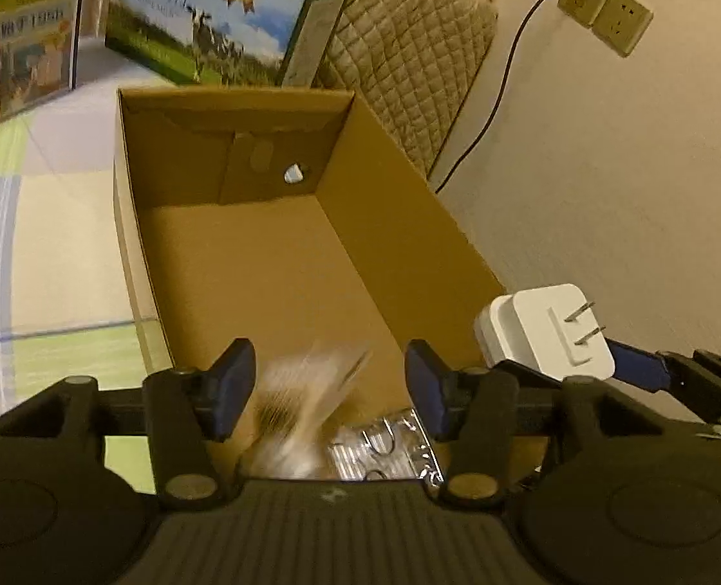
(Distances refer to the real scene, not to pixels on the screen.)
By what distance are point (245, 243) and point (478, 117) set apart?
0.631 m

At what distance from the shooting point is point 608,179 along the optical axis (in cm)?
67.7

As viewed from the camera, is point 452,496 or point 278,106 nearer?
point 452,496

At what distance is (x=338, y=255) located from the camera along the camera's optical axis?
1.497ft

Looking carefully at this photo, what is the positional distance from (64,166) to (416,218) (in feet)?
1.090

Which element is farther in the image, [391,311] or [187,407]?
[391,311]

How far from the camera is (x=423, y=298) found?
37.7 cm

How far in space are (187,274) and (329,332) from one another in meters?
0.128

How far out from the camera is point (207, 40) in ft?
1.522

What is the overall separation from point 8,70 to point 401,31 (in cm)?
58.1

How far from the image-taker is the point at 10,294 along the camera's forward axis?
0.985ft

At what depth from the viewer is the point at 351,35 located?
25.50 inches

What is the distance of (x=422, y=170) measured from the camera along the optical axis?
951 mm

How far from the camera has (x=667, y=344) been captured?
0.634 meters

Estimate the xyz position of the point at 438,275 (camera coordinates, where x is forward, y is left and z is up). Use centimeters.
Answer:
(35.8, -5.8, 1.2)

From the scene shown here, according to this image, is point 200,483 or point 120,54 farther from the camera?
point 120,54

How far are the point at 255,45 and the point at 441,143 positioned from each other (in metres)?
0.547

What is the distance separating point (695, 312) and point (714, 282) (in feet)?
0.183

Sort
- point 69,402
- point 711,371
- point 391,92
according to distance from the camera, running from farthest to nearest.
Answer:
point 391,92
point 711,371
point 69,402

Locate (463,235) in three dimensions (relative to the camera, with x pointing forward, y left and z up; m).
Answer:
(0.329, -0.072, 0.039)

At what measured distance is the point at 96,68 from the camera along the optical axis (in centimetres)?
48.3

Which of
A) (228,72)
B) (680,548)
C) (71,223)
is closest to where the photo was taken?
(680,548)

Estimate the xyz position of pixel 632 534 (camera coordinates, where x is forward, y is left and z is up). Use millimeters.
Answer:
(49, -35, -32)
